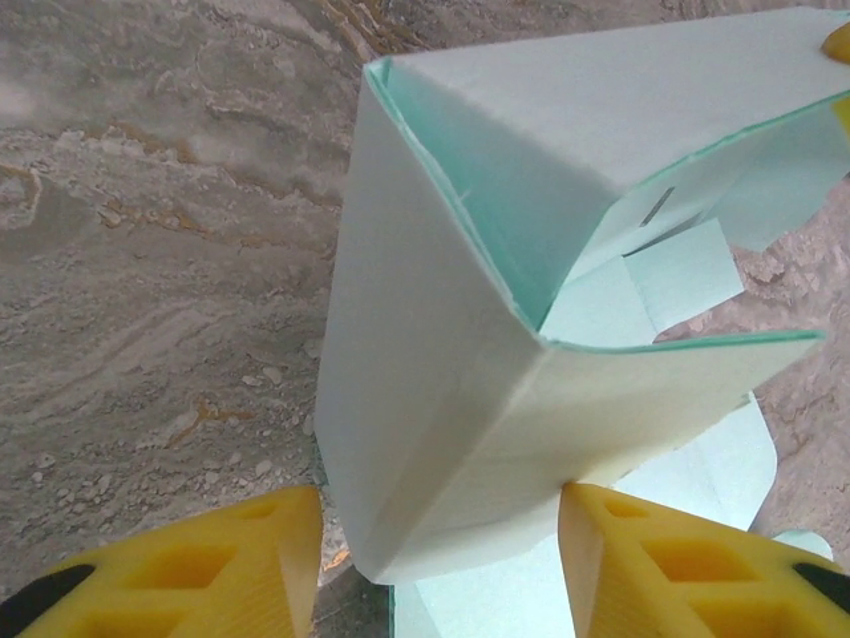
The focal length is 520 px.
fingertip-to-box located at <438, 334> distance (centimetres): 4.3
